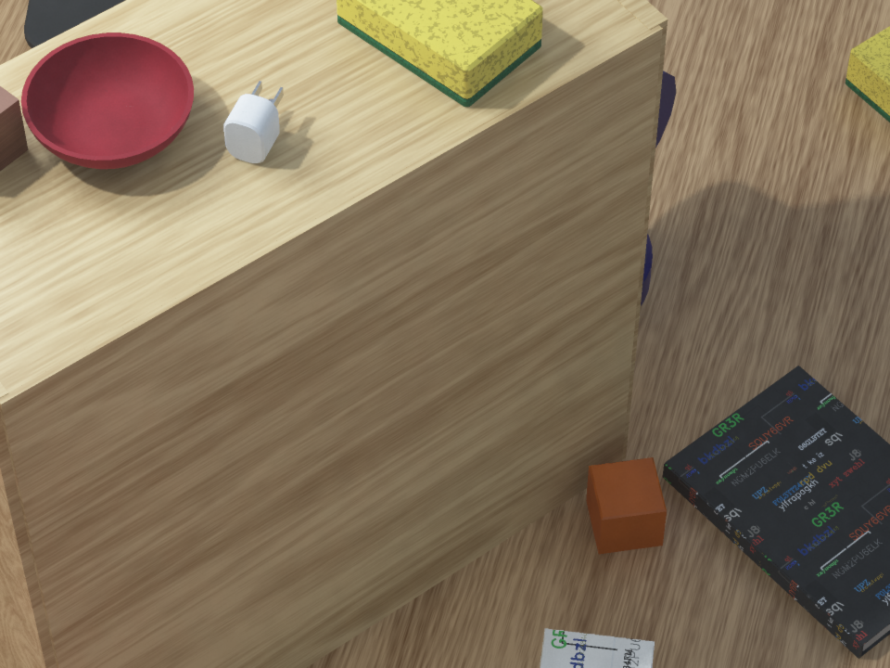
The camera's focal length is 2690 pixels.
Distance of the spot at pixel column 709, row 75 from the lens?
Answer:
211 centimeters
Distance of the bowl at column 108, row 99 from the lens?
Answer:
149 centimeters
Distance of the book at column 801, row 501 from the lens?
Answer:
184 centimeters
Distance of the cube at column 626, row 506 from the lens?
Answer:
181 centimeters
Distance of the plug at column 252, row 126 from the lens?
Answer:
145 centimeters
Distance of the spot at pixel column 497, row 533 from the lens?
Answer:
183 centimeters
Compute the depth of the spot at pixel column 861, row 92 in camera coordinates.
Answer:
209 centimeters
